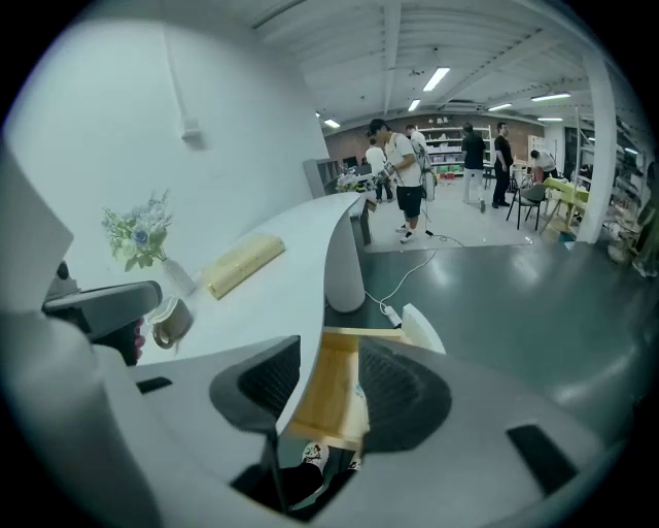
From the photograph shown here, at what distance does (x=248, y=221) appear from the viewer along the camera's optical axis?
77.8 centimetres

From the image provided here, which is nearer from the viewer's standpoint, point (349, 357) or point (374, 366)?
point (374, 366)

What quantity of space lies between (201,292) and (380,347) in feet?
1.605

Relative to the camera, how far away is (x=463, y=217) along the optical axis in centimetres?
205.1

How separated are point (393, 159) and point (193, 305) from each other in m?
2.052

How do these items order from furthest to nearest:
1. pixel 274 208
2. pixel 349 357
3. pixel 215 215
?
1. pixel 274 208
2. pixel 215 215
3. pixel 349 357

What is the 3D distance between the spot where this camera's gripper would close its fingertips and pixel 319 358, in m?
0.332

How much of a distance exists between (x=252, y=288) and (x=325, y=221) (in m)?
0.338

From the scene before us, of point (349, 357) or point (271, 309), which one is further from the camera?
point (349, 357)

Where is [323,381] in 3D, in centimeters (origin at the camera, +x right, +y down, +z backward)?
(-1.4, 28.7, -32.1)

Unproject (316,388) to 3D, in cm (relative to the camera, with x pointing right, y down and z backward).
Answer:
(-3.0, 30.0, -31.0)

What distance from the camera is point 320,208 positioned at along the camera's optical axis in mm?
706

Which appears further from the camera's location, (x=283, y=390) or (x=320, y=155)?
(x=320, y=155)

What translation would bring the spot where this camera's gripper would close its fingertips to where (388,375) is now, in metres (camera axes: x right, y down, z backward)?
(0.039, 0.008, 0.037)

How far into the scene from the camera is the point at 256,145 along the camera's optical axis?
2.627 ft

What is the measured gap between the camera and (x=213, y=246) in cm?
59.1

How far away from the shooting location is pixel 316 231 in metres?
0.483

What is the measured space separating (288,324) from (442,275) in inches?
51.94

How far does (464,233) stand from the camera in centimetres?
171.3

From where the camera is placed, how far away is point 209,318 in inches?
10.61

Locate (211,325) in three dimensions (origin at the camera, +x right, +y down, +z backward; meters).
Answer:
(-0.233, 0.125, -0.252)

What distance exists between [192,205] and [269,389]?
74.0 cm

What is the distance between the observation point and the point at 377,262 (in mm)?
1471

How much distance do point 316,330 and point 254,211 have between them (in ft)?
2.731

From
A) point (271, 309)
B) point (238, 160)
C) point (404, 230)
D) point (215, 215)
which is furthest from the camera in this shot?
point (404, 230)

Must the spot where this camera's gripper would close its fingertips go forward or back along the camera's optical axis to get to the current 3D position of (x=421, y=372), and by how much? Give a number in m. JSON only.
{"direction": "back", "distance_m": 0.053}

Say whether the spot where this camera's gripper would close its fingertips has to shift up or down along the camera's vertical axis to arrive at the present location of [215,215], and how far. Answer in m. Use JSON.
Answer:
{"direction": "up", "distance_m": 0.266}
